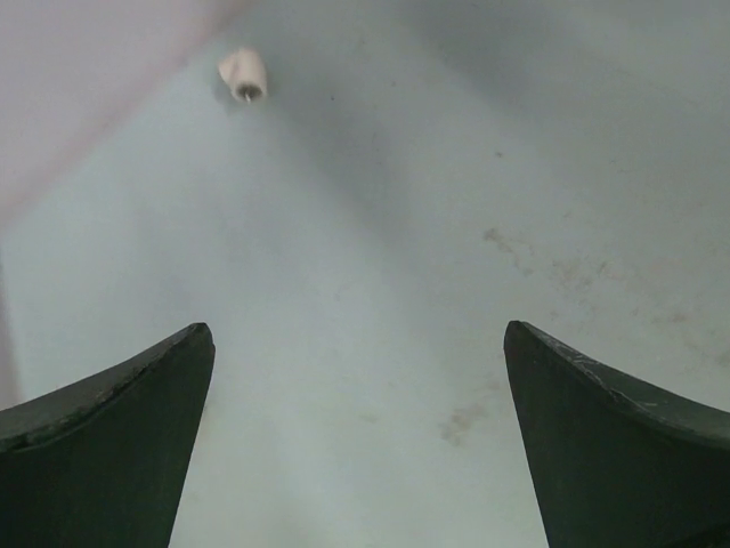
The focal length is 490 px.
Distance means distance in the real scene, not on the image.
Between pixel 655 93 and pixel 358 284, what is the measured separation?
0.895 ft

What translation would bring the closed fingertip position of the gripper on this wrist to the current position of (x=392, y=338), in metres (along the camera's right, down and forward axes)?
(0.024, 0.033, 0.240)

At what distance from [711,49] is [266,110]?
404mm

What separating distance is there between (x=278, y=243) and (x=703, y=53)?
37.6cm

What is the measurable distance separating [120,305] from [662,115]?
1.754ft

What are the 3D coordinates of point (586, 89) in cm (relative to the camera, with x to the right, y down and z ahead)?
(17.8, -14.8, 39.1)

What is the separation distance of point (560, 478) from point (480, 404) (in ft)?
0.816

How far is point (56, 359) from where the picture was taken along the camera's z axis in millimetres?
542

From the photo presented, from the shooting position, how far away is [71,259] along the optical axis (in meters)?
0.588

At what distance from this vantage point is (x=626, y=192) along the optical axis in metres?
0.353

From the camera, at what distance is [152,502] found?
10.6cm

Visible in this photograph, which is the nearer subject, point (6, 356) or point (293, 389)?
point (293, 389)

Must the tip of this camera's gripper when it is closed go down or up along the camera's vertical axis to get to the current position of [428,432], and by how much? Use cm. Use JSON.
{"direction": "down", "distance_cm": 9.7}

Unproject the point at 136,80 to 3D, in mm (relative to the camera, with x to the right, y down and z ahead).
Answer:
(-285, -241, 609)

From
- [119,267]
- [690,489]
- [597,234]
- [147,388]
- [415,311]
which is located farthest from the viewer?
[119,267]

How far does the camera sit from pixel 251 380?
1.410ft

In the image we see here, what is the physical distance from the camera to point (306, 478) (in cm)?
38.2

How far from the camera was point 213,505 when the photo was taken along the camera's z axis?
1.334 ft

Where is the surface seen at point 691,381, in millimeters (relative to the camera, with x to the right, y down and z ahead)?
(203, 67, 302)

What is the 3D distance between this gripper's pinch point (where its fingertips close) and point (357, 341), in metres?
0.254

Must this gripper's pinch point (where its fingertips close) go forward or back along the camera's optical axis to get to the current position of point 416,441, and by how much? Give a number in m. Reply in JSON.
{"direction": "forward", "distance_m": 0.208}

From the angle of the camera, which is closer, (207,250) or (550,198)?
(550,198)

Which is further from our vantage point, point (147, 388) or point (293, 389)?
point (293, 389)

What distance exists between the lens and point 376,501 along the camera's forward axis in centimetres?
35.5

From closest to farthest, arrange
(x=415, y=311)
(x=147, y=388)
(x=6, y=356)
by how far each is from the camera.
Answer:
(x=147, y=388) → (x=415, y=311) → (x=6, y=356)

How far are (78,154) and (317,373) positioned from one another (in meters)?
0.477

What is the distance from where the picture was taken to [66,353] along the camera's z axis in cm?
53.8
